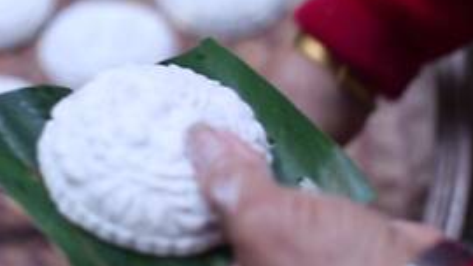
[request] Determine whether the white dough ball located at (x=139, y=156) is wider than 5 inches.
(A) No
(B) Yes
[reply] (A)
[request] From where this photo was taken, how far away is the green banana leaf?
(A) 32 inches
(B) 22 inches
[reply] (B)
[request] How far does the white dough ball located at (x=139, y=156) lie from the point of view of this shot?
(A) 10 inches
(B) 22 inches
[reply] (B)
